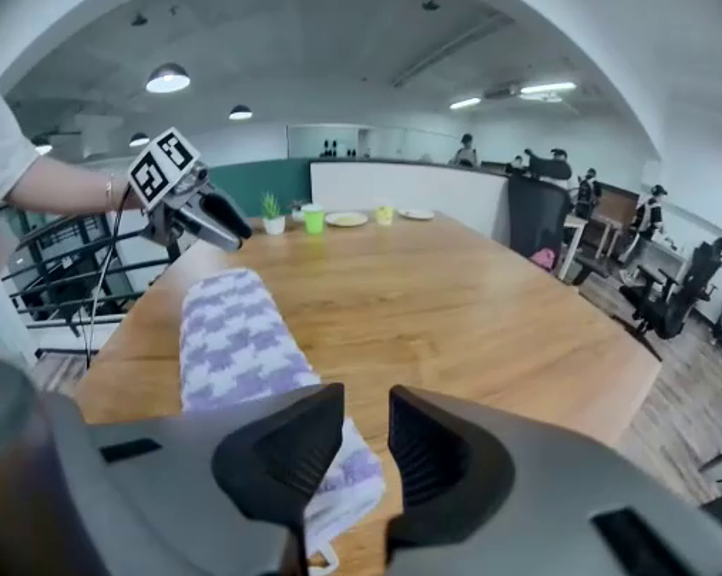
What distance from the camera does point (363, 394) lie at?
8.77 inches

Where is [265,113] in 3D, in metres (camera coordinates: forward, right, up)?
(4.269, -2.466, 4.422)

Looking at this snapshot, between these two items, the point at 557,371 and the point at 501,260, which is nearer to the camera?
the point at 557,371

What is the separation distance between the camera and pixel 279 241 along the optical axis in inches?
23.60

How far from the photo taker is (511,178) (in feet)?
3.123

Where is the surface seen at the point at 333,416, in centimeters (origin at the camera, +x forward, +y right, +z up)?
(9.7, -1.4, -6.4)

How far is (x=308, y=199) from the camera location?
0.868m

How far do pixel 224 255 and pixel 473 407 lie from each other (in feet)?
2.058

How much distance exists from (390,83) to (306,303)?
21.897 ft

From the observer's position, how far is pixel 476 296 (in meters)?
0.379

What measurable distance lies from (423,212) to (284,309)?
78.0 centimetres

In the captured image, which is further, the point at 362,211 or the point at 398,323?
the point at 362,211

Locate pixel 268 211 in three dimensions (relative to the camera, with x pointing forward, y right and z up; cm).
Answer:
(61.5, -28.8, 23.7)

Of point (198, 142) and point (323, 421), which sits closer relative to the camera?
point (323, 421)

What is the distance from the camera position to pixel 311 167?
30.40 inches

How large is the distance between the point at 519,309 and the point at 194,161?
599mm

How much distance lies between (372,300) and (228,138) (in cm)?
660.9

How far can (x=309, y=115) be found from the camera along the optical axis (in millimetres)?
4514

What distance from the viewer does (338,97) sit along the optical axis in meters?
4.333

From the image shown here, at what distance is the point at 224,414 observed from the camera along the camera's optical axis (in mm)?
63

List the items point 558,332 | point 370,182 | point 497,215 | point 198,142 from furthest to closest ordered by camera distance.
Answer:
point 198,142 → point 497,215 → point 370,182 → point 558,332

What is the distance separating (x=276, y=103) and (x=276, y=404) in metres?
6.587

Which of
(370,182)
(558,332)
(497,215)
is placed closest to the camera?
(558,332)
